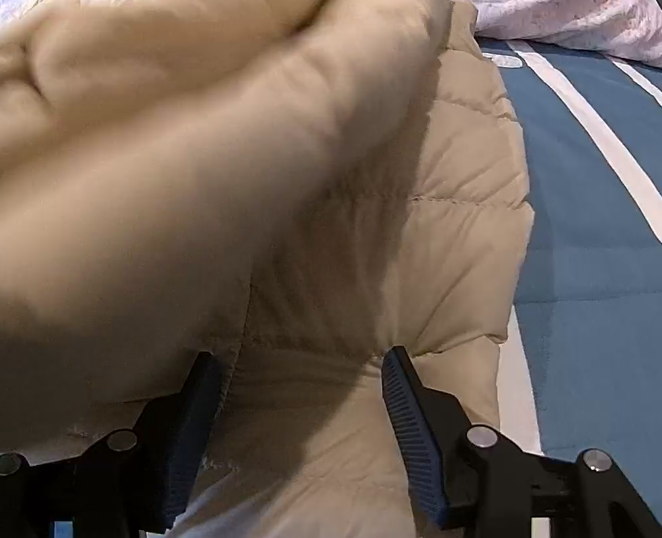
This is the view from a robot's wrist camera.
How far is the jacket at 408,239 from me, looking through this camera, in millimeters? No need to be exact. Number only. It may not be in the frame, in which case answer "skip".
115
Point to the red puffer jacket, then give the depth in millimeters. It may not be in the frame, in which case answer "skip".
skip
